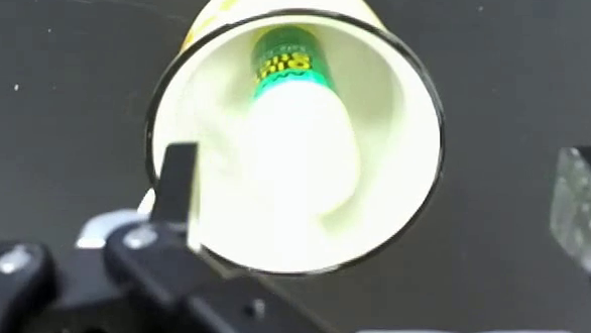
Check if the spot at column 124, row 209 is closer to camera than the bottle at pixel column 292, row 60. True or false?
False
I'm wondering how far the spot at column 258, row 301 is from the bottle at pixel column 292, row 60.
Approximately 13.5 centimeters.
Depth estimate for the spot at column 2, row 265, please.
Approximately 10.7 centimeters.
Measure how much further back the spot at column 525, row 235 is relative to the spot at column 258, row 301.
Estimated 26.3 centimeters.
When you look at this picture and think about how far things are from the camera, which would you say is nearer, the spot at column 587, row 151 or the spot at column 131, row 186?
The spot at column 587, row 151 is closest.
Guess how far the spot at column 453, row 267 is from the lens.
Maybe 36.6 centimeters.
I'd like to know the distance between the spot at column 587, row 151 and the spot at column 2, row 265.
Approximately 11.7 centimeters.
